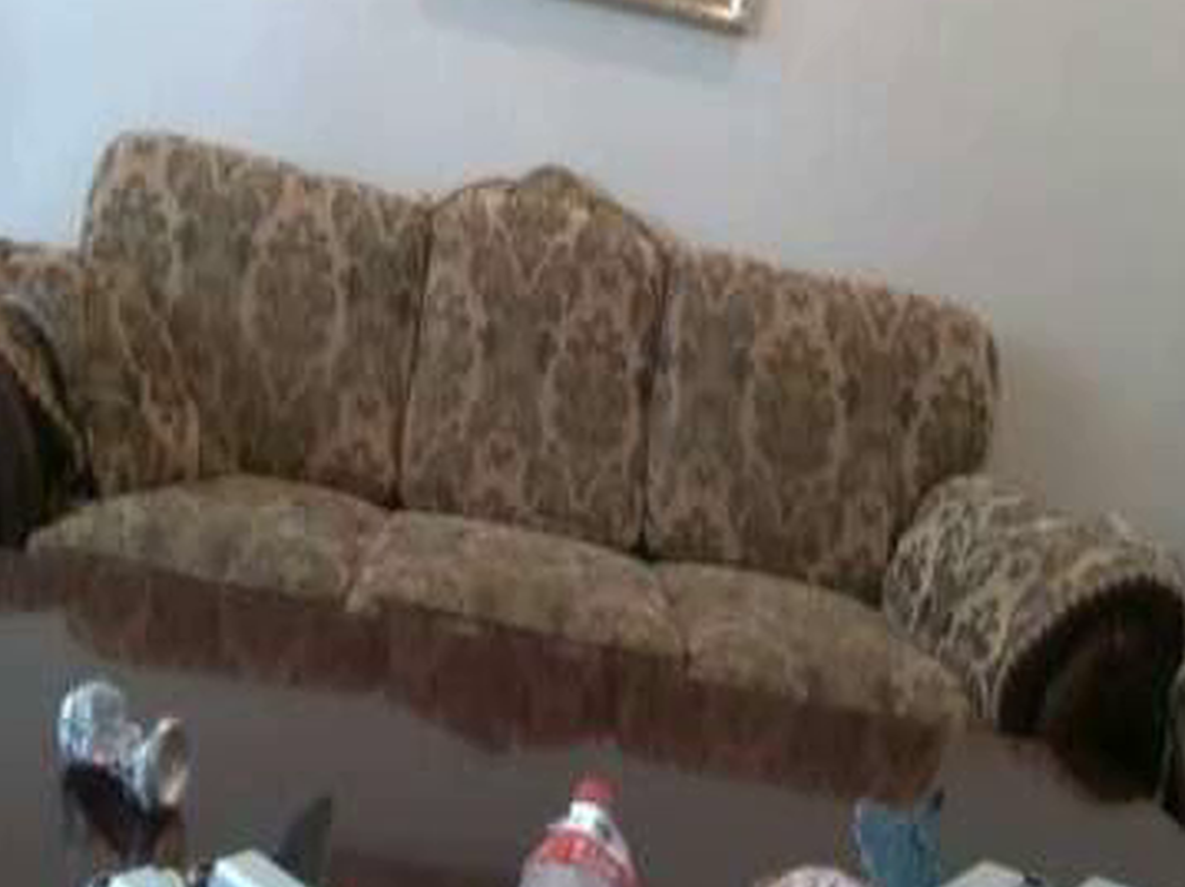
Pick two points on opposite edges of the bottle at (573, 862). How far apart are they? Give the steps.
Actual size ≈ 7.7 cm
Opposite edges: (527, 862), (630, 862)
Size in pixels = 630 − 527 = 103 px
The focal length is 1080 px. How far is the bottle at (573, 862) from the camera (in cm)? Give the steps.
Depth = focal length × actual size ÷ size in pixels = 1080 × 7.7 ÷ 103 = 80.7 cm
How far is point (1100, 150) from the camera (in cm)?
266.7
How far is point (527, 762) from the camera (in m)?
1.081
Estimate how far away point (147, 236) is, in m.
2.352
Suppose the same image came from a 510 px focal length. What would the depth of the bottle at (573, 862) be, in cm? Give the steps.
Depth = focal length × actual size ÷ size in pixels = 510 × 7.7 ÷ 103 = 38.1 cm
